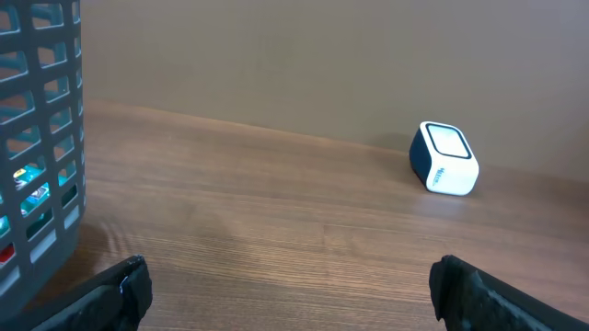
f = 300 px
- What's the grasp width for the scanner?
- 0.120 meters.
